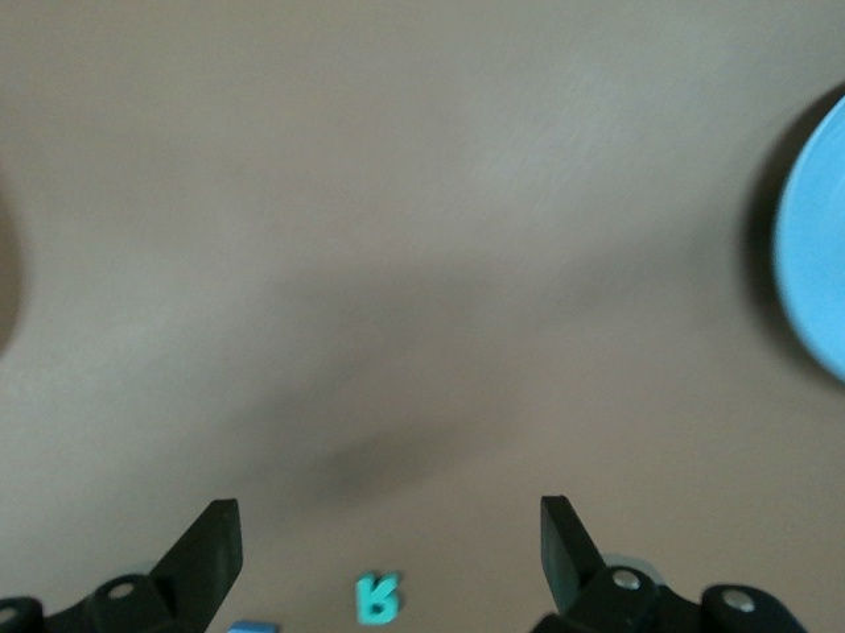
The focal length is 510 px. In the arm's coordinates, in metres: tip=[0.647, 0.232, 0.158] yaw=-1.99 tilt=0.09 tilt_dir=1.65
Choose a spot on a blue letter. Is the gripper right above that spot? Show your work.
Blue letter: pixel (376, 599)
Spot straight below the gripper: (426, 372)
Offset right in the image ≈ -0.035 m
Offset up in the image ≈ -0.157 m
Image right, in the arm's axes = (cos(yaw), sin(yaw)) = (cos(-1.99), sin(-1.99)) = (-0.407, -0.913)
Image up, in the arm's axes = (-sin(yaw), cos(yaw)) = (0.913, -0.407)
Move = offset right × image right + offset up × image up = -0.035 × (-0.407, -0.913) + (-0.157) × (0.913, -0.407) = (-0.129, 0.096) m
Goal = tip + move = (0.647, 0.232) + (-0.129, 0.096) = (0.518, 0.328) m
Distance to move = √((-0.129)² + 0.096²) = 0.161 m
Lined up (within 0.02 m)? 0.161 ≥ 0.02, so no
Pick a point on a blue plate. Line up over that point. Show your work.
Blue plate: pixel (811, 214)
Spot straight below the gripper: (426, 372)
Offset right in the image ≈ 0.220 m
Offset up in the image ≈ 0.095 m
Image right, in the arm's axes = (cos(yaw), sin(yaw)) = (cos(-1.99), sin(-1.99)) = (-0.407, -0.913)
Image up, in the arm's axes = (-sin(yaw), cos(yaw)) = (0.913, -0.407)
Move = offset right × image right + offset up × image up = 0.220 × (-0.407, -0.913) + 0.095 × (0.913, -0.407) = (-0.003, -0.240) m
Goal = tip + move = (0.647, 0.232) + (-0.003, -0.240) = (0.644, -0.008) m
Distance to move = √((-0.003)² + (-0.240)²) = 0.240 m
Lined up before moving (within 0.02 m)? 0.240 ≥ 0.02, so no
